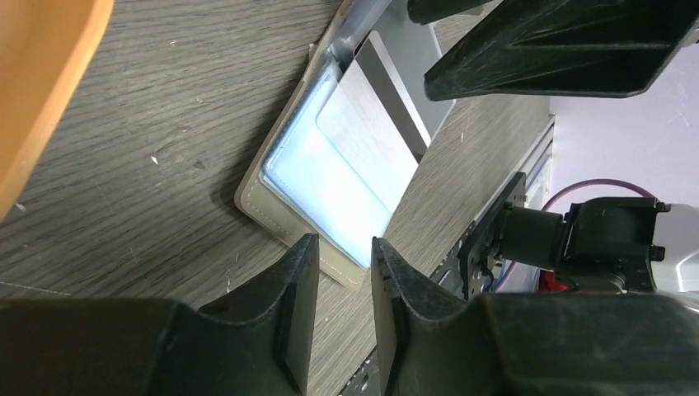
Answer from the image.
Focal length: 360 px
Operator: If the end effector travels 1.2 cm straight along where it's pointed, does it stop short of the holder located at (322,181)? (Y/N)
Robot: Y
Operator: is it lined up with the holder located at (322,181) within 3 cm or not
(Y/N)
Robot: Y
